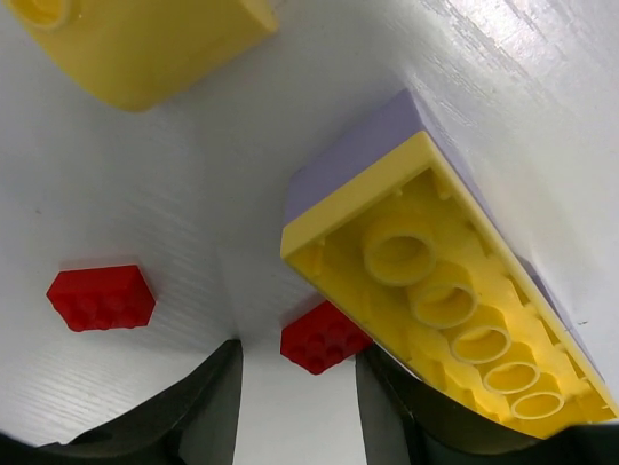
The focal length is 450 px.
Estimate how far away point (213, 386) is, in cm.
10.1
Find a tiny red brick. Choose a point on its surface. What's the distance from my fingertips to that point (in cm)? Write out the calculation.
Where the fingertips would meet: pixel (298, 345), depth ≈ 14.9 cm
Tiny red brick: pixel (104, 298), depth ≈ 12.3 cm
Forward = object depth - fingertip depth = 12.3 - 14.9 = -2.6 cm
Right of the fingertips ≈ -5.3 cm
Down from the fingertips ≈ -1.7 cm
Straight-line distance = √(forward² + right² + down²) = √((-2.6)² + (-5.3)² + (-1.7)²) = 6.1 cm
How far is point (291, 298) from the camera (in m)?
0.133
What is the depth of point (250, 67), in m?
0.088
